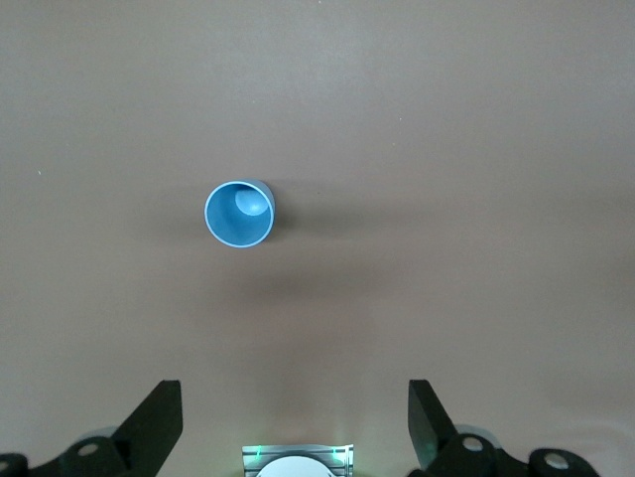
Find the blue cup and give the pixel. Answer null if you can't see it.
x=238, y=216

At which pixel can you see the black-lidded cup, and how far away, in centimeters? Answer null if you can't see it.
null

